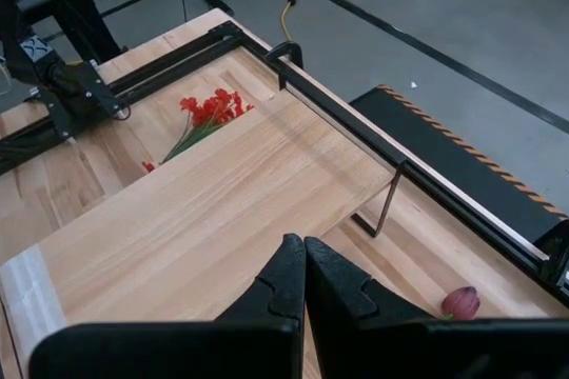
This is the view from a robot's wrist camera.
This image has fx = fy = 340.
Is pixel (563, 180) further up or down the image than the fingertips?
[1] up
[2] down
[1]

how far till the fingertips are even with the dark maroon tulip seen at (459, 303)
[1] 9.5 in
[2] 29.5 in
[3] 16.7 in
[1]

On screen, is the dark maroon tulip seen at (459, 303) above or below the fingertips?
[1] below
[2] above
[1]

